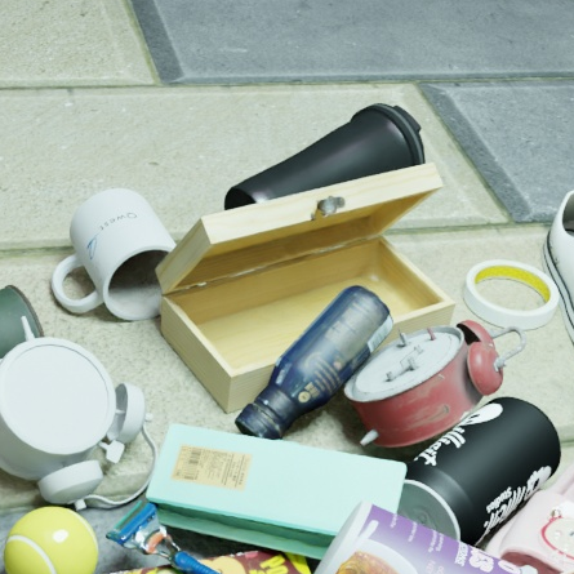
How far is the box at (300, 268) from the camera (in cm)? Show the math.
Endpoints: (162, 334), (422, 273)
True size ≈ 24.4 cm
Size in pixels = √((422 − 162)² + (334 − 273)²) = 267 px
Focal length ≈ 1180 px
Distance from the camera = focal length × true size / size in pixels = 1180 × 24.4 / 267 = 107.8 cm
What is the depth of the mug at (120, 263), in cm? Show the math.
Endpoints: (119, 188), (119, 319)
True size ≈ 12.2 cm
Size in pixels = 319 − 188 = 131 px
Distance from the camera = focal length × true size / size in pixels = 1180 × 12.2 / 131 = 109.9 cm
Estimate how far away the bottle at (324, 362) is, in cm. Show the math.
Endpoints: (378, 296), (250, 436)
True size ≈ 15.9 cm
Size in pixels = √((378 − 250)² + (436 − 296)²) = 190 px
Distance from the camera = focal length × true size / size in pixels = 1180 × 15.9 / 190 = 98.7 cm
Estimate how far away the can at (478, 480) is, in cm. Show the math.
Endpoints: (419, 522), (544, 412)
True size ≈ 13.1 cm
Size in pixels = √((544 − 419)² + (522 − 412)²) = 167 px
Distance from the camera = focal length × true size / size in pixels = 1180 × 13.1 / 167 = 92.6 cm
